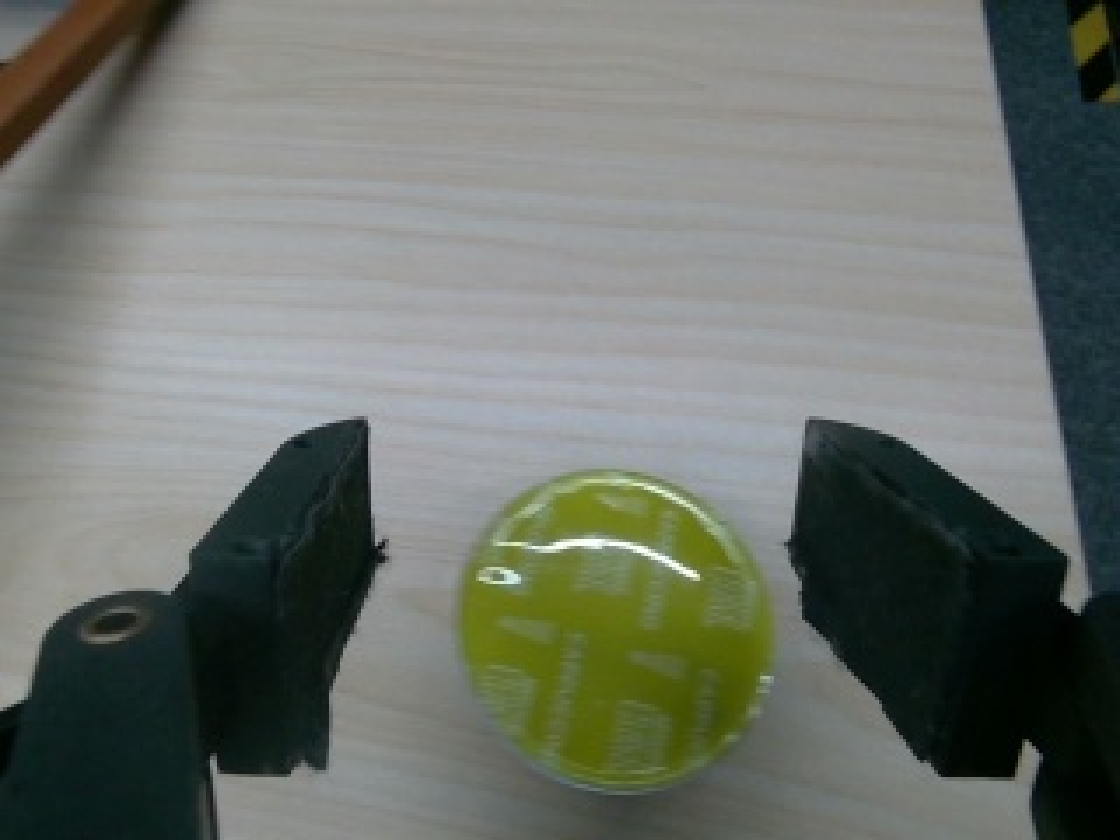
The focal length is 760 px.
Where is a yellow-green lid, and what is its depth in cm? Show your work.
Location: (617, 631)
Endpoints: (500, 514), (730, 744)
Span in pixels = sqrt((730 - 500)^2 + (744 - 514)^2) = 325 px
Actual span ≈ 5.3 cm
Distance from the camera = focal length * actual span / span in pixels = 760 * 5.3 / 325 = 12.4 cm
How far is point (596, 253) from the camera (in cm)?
20.9
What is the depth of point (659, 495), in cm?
13.6
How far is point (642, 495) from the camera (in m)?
0.136
